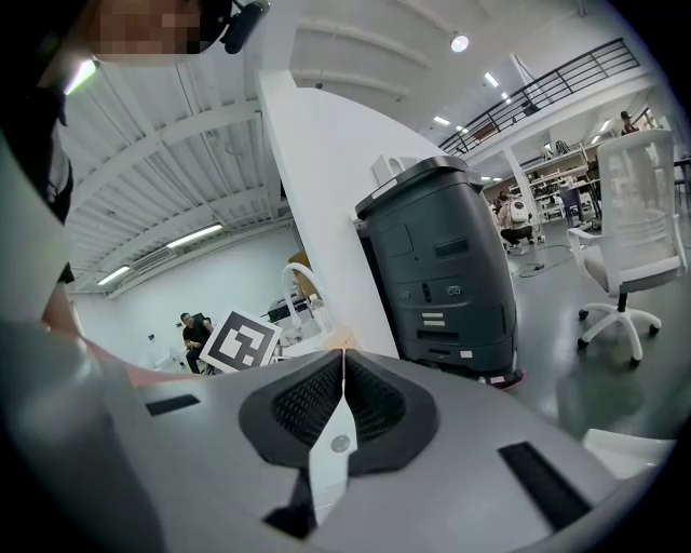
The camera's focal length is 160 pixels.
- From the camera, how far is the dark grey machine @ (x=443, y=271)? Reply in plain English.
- Looks like 0.56 meters.
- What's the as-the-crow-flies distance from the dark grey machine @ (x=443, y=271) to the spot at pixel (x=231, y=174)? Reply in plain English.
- Close to 2.82 meters.
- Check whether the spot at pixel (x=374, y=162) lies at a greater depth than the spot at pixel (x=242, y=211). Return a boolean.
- false
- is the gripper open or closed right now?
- the gripper looks closed, with its tips together.
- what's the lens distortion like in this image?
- strong fisheye, with dark corners
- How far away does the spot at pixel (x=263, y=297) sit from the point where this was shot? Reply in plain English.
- Roughly 3.71 meters.
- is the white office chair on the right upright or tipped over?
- upright
